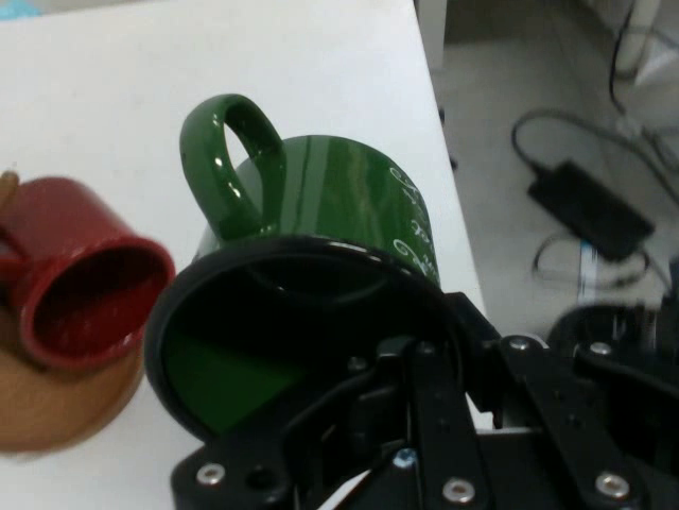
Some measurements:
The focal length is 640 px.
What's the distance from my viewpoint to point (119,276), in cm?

44.8cm

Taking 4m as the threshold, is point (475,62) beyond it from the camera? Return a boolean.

False

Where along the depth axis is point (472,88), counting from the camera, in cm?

169.6cm

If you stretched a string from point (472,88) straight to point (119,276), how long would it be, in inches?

55.9in

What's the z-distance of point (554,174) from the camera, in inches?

59.7in

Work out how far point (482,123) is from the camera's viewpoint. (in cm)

163.6cm

